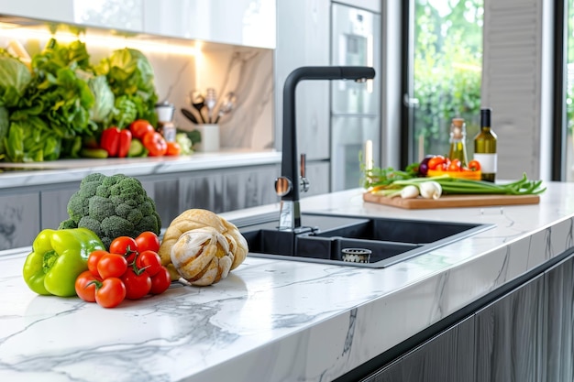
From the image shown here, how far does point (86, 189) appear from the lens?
1331 mm

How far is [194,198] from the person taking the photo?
389cm

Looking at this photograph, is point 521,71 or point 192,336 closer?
point 192,336

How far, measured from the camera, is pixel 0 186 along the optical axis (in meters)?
2.89

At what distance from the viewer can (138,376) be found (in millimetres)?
830

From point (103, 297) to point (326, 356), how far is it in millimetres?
318

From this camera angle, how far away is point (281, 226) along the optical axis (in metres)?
1.96

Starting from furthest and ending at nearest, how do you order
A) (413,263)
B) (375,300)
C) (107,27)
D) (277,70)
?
(277,70) → (107,27) → (413,263) → (375,300)

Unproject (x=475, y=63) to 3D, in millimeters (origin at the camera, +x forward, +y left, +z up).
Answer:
(5703, -1330, 899)

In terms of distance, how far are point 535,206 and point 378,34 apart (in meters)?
3.38

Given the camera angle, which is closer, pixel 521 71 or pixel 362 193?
pixel 362 193

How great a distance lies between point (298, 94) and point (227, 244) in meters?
3.63

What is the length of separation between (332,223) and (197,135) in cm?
277

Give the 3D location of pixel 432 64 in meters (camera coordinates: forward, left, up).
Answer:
(5.91, -1.06, 0.93)

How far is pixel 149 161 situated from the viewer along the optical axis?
377 centimetres

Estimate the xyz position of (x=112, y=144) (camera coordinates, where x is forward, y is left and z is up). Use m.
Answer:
(4.09, 0.88, 0.24)

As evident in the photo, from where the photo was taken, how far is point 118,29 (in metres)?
3.79

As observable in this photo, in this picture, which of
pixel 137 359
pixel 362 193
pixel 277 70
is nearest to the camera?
pixel 137 359

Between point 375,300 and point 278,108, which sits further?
point 278,108

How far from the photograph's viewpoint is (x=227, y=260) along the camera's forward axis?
1287 mm

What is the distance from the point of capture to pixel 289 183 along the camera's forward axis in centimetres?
191

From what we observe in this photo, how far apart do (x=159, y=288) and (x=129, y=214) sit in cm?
17

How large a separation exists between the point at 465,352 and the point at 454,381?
7 cm
